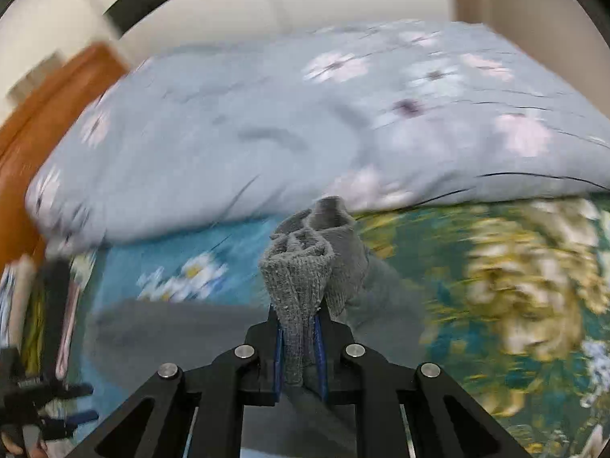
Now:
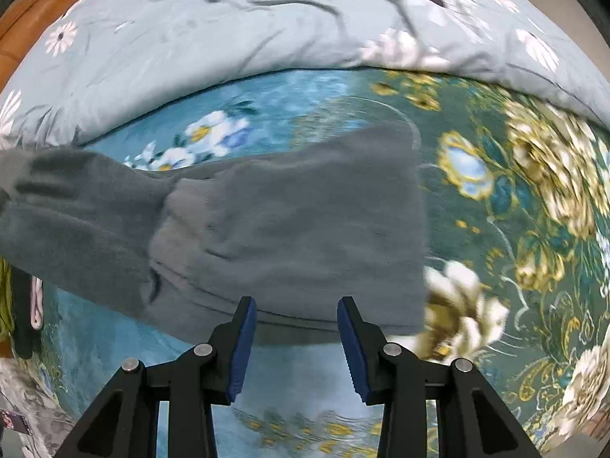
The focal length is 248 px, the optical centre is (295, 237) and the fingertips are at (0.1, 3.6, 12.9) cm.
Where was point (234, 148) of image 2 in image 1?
[212, 294]
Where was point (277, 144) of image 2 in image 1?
[241, 296]
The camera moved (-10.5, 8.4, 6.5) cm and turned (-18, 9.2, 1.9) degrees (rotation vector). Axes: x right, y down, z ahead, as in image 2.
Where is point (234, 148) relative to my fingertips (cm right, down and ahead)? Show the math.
In image 1: (212, 294)
Lens distortion: too large to triangulate
Depth by eye ≈ 27.2 cm
Right of the camera ≈ -7.3 cm
Down from the camera ≈ -10.5 cm
Offset = (right, down, depth) - fingertips = (-7.3, -10.5, 27.2) - (0.1, 3.6, 12.9) = (-7.4, -14.1, 14.3) cm
If I closed now, would that point be between the fingertips? no
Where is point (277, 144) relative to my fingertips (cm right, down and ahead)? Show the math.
In image 1: (241, 296)
Lens distortion: small
With the camera's turn undone = (241, 296) rotated by (18, -9.2, -1.9) degrees = (200, 220)
Parallax in x = 200 - 277 = -77 px
Pixels from centre = 200 - 295 = -95 px
Depth = (focal length × move right - pixels from centre × move ahead) / parallax = (248 × (-10.5) - (-95) × 6.5) / (-77) = (-2604 - (-617.5)) / (-77) = -1986.5 / (-77) = 25.8 cm
Right of the camera ≈ -2.0 cm
Down from the camera ≈ -10.3 cm
Offset = (right, down, depth) - fingertips = (-2.0, -10.3, 25.8) - (0.1, 3.6, 12.9) = (-2.1, -13.9, 12.9) cm
If I closed now, would that point be between the fingertips? no
